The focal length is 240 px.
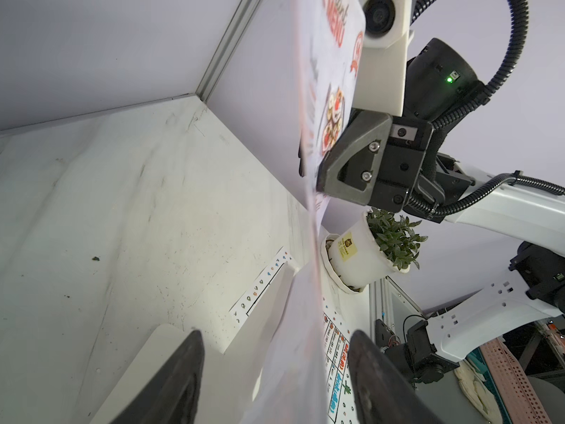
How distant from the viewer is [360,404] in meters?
0.087

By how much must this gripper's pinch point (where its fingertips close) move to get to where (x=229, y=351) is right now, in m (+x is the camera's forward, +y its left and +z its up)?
(0.251, 0.077, -0.140)

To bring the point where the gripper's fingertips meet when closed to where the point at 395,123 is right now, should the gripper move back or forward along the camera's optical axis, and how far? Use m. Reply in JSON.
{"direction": "forward", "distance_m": 0.092}

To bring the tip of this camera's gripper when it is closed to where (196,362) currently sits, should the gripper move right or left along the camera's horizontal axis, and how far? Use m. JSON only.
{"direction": "left", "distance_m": 0.031}

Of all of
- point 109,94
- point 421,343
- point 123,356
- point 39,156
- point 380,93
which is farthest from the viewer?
point 421,343

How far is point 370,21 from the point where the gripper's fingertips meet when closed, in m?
0.182

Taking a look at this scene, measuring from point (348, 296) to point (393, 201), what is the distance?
0.479m

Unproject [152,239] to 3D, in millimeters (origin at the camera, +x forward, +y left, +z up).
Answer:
(359, 198, -39)

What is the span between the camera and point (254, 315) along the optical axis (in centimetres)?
40.6

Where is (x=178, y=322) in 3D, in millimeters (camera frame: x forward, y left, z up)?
(323, 141, -140)

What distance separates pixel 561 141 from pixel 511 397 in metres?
0.988

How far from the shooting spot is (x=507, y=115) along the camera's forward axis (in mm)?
530

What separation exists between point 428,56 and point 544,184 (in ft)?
0.683

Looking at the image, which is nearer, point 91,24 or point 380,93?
point 380,93

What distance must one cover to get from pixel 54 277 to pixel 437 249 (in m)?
0.876

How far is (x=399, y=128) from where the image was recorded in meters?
0.186

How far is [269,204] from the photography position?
60.1 cm

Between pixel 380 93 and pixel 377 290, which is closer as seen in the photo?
pixel 380 93

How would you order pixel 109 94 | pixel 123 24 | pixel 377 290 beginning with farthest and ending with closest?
pixel 377 290
pixel 109 94
pixel 123 24

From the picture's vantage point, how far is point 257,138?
0.721 metres

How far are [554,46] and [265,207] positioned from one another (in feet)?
2.150

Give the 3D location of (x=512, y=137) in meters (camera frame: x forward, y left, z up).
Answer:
(0.546, -0.529, 0.160)

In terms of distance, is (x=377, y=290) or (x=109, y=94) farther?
(x=377, y=290)

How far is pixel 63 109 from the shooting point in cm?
37.5

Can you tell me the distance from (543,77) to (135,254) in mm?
819

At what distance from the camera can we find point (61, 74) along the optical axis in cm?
33.0

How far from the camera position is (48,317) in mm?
244
